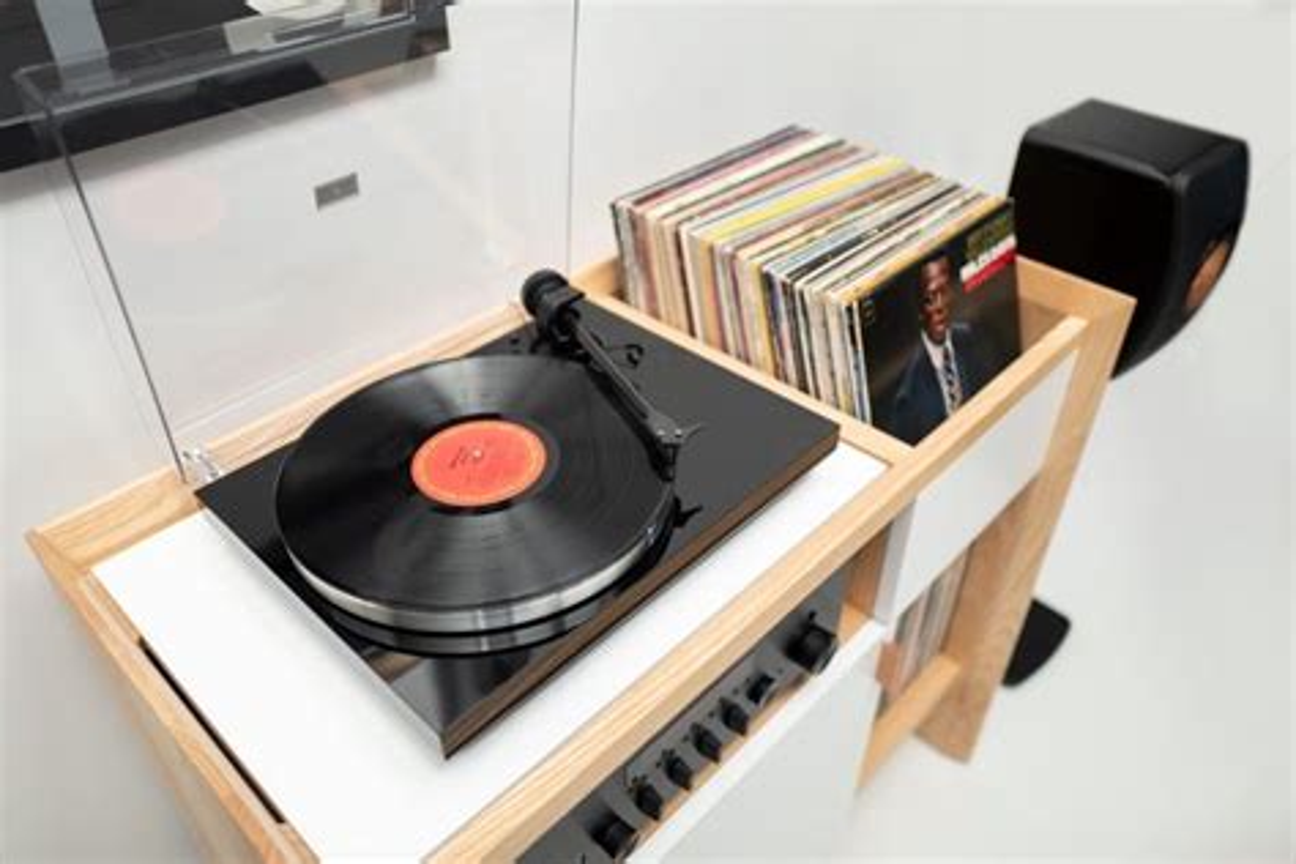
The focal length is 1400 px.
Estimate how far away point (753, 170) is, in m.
1.482
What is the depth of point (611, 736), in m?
1.019
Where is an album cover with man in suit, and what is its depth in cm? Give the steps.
Pixel: (941, 326)
Edge pixels: (887, 430), (1010, 203)
Apparent size = √((1010 − 887)² + (430 − 203)²) = 258 px
Real size ≈ 24.9 cm
Depth = focal length × real size / apparent size = 1400 × 24.9 / 258 = 135.1 cm
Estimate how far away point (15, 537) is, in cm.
119.9
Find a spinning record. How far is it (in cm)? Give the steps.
Pixel: (471, 496)
Edge pixels: (280, 518), (660, 477)
Apparent size = √((660 − 280)² + (518 − 477)²) = 382 px
Real size ≈ 29.7 cm
Depth = focal length × real size / apparent size = 1400 × 29.7 / 382 = 108.8 cm
